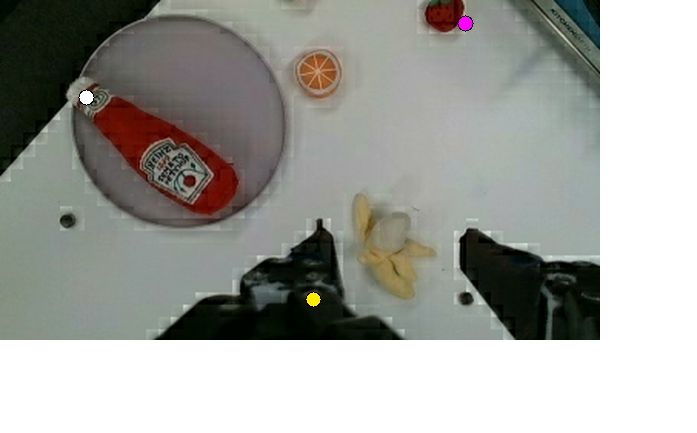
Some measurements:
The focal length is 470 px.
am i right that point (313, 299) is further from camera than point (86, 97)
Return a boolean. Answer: False
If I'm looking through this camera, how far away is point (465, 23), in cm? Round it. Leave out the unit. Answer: 58
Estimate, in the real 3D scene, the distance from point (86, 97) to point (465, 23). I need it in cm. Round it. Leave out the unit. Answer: 46
